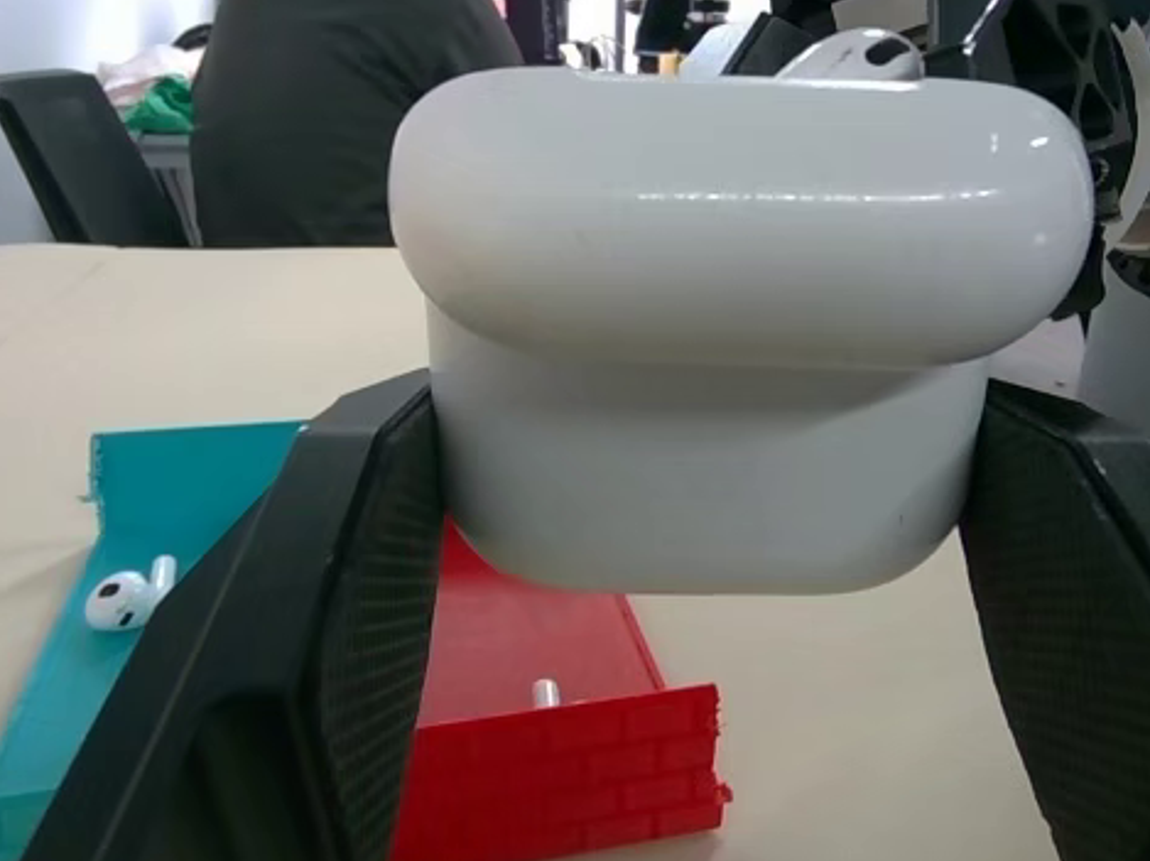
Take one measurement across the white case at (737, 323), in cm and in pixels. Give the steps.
Real size: about 4.6 cm
Edge pixels: (731, 591), (744, 78)
Size in the image = sqrt((744 - 731)^2 + (591 - 78)^2) = 513 px
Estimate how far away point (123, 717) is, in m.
0.060
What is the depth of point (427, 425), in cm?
9.0
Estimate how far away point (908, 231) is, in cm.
7.1
